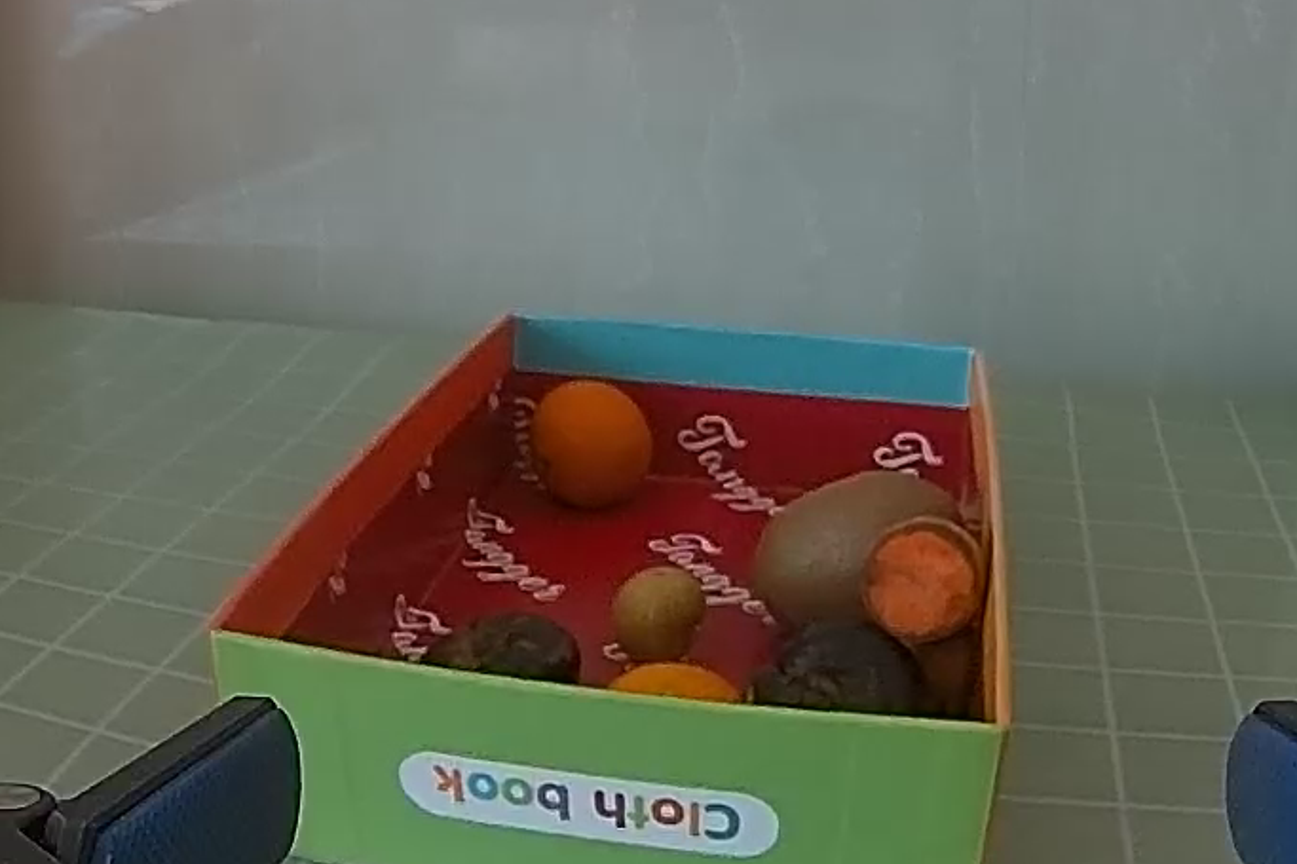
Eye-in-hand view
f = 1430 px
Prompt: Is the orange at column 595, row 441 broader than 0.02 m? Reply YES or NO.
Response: YES

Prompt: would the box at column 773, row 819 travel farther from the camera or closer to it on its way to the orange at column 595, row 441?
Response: farther

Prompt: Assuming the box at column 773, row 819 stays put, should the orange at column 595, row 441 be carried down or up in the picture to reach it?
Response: down

